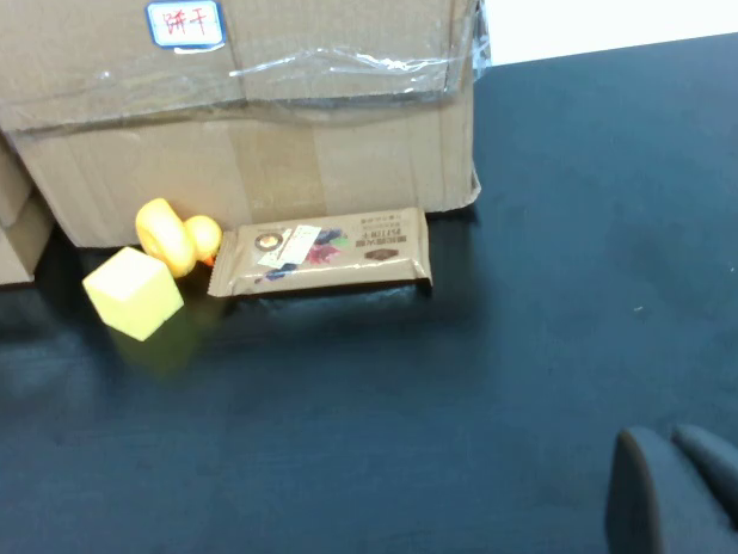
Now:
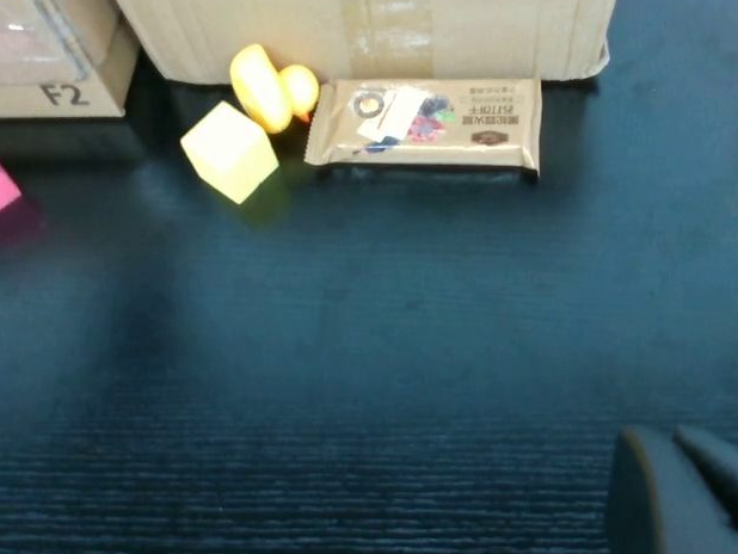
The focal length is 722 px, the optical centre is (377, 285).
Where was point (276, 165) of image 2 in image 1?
[181, 303]
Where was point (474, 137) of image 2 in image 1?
[367, 255]
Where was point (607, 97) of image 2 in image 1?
[486, 224]
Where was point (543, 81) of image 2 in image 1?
[427, 213]
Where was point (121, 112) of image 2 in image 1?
[30, 278]
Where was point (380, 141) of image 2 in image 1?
[280, 268]
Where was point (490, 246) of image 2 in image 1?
[393, 349]
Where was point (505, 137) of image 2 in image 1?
[396, 252]
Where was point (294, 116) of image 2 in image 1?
[198, 261]
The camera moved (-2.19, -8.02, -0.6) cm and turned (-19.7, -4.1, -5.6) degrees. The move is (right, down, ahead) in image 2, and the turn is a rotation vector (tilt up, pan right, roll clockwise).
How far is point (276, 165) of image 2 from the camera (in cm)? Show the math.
In image 1: (181, 303)
Lens distortion: small
With the camera's turn undone = (181, 303) rotated by (19.7, 4.1, 5.6) degrees = (238, 31)
Shift in y = 31 - 165 = -134 px
Pixels from centre = 31 - 285 = -254 px
Depth = (focal length * move down - pixels from centre * move ahead) / shift = (722 * (-8.02) - (-254) * (-0.6)) / (-134) = (-5790.44 - 152.4) / (-134) = -5942.84 / (-134) = 44.3 cm
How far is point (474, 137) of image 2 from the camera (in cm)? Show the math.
In image 1: (367, 255)
Lens distortion: small
With the camera's turn undone = (367, 255) rotated by (19.7, 4.1, 5.6) degrees = (437, -6)
Shift in y = -6 - 137 = -143 px
Pixels from centre = -6 - 285 = -291 px
Depth = (focal length * move down - pixels from centre * move ahead) / shift = (722 * (-8.02) - (-291) * (-0.6)) / (-143) = (-5790.44 - 174.6) / (-143) = -5965.04 / (-143) = 41.7 cm
